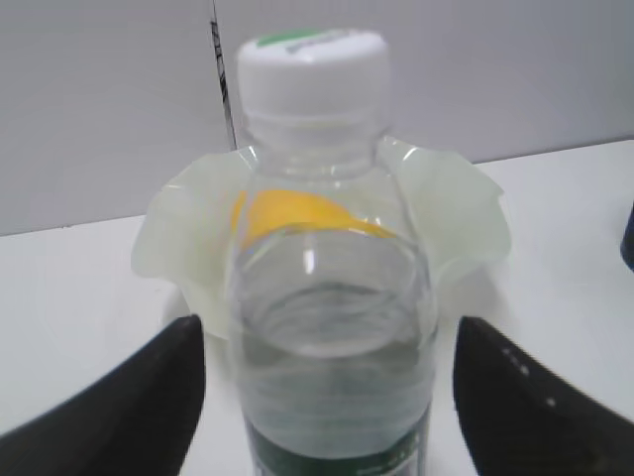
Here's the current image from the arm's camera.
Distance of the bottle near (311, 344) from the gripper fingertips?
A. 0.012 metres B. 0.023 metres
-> A
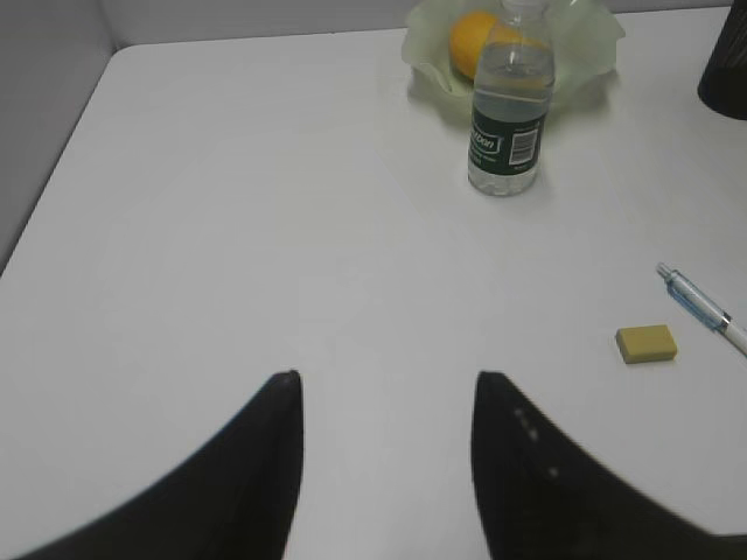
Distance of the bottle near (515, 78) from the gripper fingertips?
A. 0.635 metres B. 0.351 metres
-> B
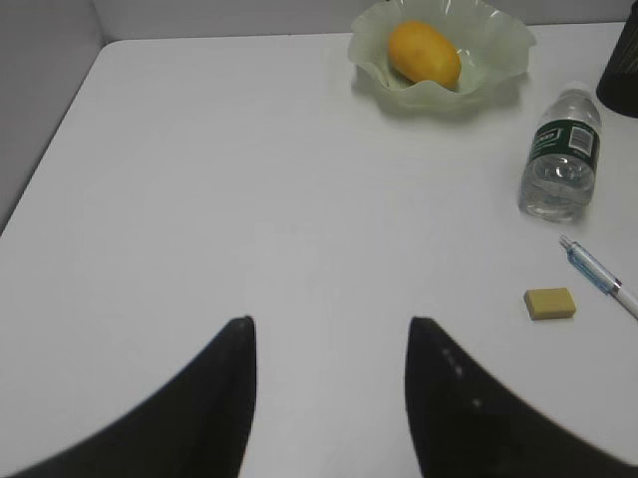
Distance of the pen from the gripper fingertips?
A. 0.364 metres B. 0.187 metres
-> A
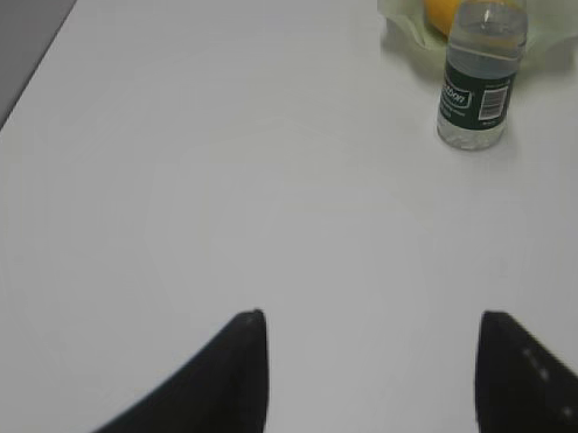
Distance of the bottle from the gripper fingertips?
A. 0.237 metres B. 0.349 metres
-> B
